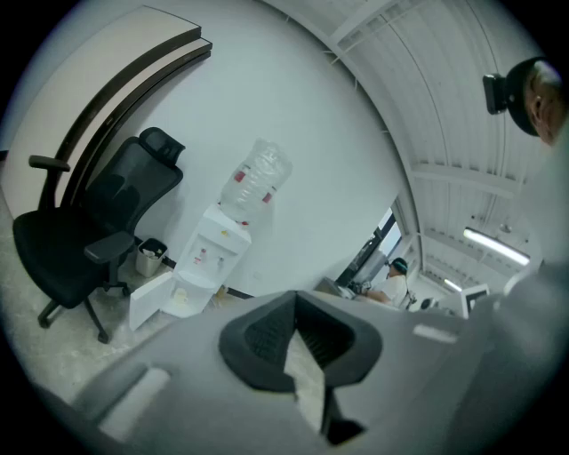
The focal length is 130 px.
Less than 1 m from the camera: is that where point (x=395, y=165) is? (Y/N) N
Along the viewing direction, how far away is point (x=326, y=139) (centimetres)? 109.8 cm
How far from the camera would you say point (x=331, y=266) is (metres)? 1.651 m
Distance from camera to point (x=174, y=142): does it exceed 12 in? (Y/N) Y
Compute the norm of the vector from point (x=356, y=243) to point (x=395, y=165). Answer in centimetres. 127.5 cm
